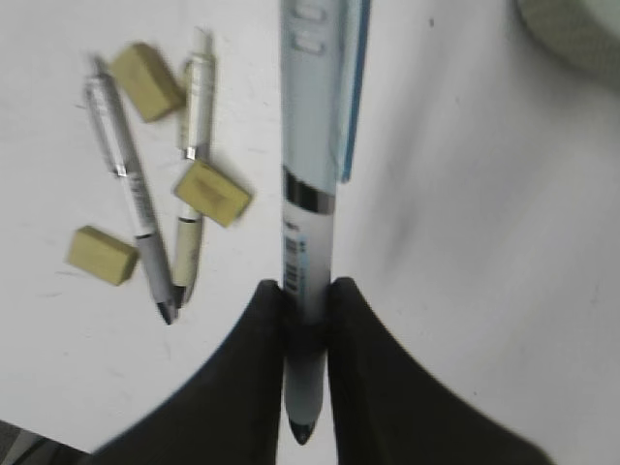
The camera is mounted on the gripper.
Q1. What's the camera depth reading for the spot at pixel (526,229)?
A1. 24.3 centimeters

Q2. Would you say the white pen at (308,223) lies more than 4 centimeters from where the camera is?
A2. yes

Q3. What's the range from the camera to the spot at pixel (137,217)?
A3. 25.6 centimeters

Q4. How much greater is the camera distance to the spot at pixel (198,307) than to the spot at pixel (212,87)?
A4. 4.0 centimeters

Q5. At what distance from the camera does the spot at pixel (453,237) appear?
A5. 24.7 centimeters

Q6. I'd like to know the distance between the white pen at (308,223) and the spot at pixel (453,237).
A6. 16.9 centimeters

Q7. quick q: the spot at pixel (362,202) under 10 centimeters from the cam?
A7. no

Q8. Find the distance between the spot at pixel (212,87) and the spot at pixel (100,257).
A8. 10.8 centimeters

